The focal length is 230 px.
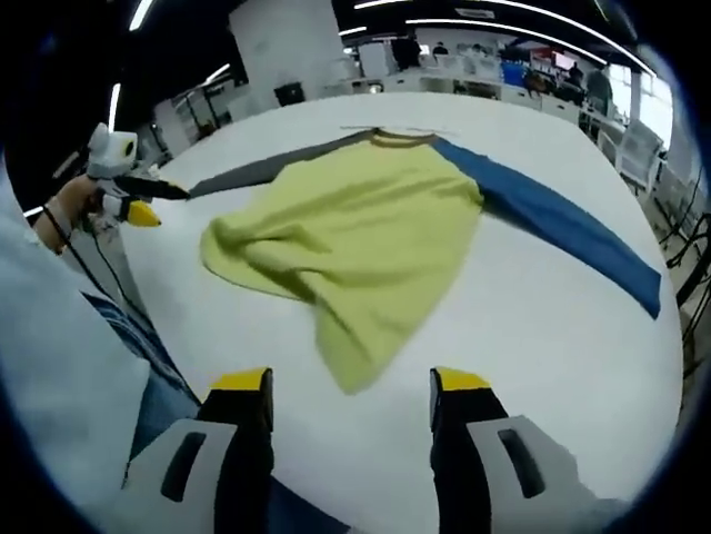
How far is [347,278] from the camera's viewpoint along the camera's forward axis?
0.19 m

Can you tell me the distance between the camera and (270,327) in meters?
0.19

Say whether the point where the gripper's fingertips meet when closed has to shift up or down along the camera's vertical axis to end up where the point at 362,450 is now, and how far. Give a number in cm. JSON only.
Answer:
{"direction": "down", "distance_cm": 5.6}

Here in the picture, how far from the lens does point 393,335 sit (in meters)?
0.16

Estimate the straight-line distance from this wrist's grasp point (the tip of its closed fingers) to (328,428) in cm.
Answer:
5.5

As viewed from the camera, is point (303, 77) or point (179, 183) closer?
point (179, 183)

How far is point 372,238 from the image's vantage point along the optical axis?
22.6 centimetres

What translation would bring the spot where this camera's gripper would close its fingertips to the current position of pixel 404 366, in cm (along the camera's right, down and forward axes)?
(2.4, 1.1, 1.7)

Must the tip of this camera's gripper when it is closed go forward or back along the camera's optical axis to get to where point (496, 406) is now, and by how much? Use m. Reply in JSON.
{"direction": "back", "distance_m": 0.065}

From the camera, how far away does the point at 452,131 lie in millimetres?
404

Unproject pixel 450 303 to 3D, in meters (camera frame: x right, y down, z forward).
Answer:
(0.076, 0.028, 0.168)

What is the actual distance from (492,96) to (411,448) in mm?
4785

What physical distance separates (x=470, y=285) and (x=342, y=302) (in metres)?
0.10

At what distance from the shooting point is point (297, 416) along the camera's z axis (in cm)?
13.3

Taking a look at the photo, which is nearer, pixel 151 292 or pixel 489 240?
pixel 489 240

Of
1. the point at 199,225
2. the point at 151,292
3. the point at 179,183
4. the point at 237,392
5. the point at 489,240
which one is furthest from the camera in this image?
the point at 179,183

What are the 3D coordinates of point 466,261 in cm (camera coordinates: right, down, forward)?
(10.0, -0.4, 18.9)

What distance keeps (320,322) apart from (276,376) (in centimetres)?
5.5

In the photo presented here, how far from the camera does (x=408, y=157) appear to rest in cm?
33.2

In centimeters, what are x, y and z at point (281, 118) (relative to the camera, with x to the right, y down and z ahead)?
(-31.4, -66.7, 87.2)

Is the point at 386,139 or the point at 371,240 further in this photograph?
the point at 386,139

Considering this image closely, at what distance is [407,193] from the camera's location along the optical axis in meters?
0.26

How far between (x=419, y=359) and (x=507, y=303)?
84mm

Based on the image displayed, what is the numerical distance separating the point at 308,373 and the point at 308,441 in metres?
0.05

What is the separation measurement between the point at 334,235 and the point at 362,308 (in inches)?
3.68

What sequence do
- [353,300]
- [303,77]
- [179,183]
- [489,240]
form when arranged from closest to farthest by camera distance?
[353,300], [489,240], [179,183], [303,77]

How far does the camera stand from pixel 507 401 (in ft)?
0.36
